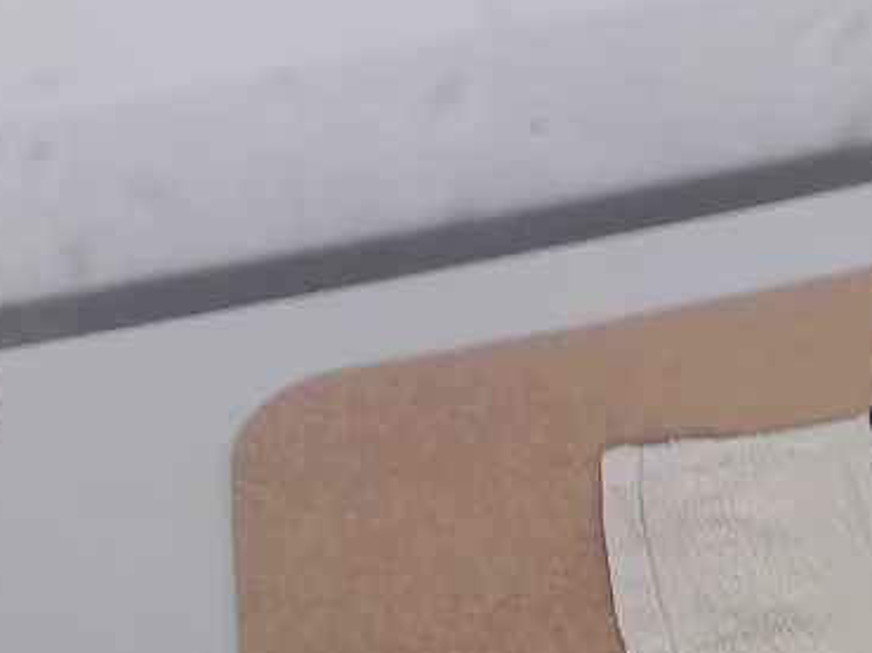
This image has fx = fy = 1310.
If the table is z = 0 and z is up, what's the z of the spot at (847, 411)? Around 0 millimeters
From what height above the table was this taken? Around 330 millimeters
